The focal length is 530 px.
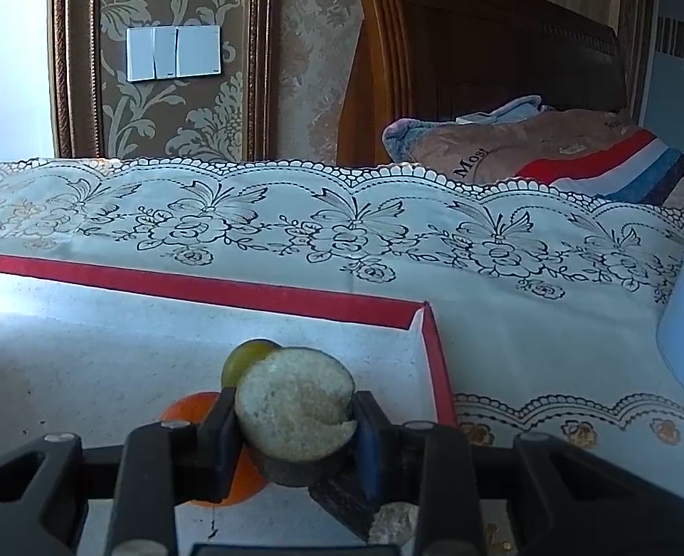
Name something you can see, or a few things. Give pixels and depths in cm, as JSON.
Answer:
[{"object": "cut dark fruit", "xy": [295, 405], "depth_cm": 12.4}]

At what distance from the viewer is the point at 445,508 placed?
69 millimetres

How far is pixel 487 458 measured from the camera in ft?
0.291

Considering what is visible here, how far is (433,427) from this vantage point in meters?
0.096

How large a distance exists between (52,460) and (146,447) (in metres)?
0.016

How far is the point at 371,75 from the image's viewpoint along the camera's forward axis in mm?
1063

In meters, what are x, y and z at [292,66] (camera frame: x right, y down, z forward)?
(-0.097, -0.433, 1.025)

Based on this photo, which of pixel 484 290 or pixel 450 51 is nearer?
pixel 484 290

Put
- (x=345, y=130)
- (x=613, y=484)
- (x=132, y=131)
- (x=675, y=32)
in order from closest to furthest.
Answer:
(x=613, y=484), (x=132, y=131), (x=345, y=130), (x=675, y=32)

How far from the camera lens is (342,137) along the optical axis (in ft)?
3.817

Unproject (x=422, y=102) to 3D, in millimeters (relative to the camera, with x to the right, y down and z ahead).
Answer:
(182, -385, 1122)

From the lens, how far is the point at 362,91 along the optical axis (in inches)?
42.92

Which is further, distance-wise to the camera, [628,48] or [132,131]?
[628,48]

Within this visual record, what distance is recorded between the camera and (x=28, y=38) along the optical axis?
63.7 cm

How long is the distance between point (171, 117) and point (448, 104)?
66.1 cm

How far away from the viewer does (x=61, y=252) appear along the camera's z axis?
0.335 meters

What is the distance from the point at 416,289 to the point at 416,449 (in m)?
0.238

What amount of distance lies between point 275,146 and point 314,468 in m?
1.012
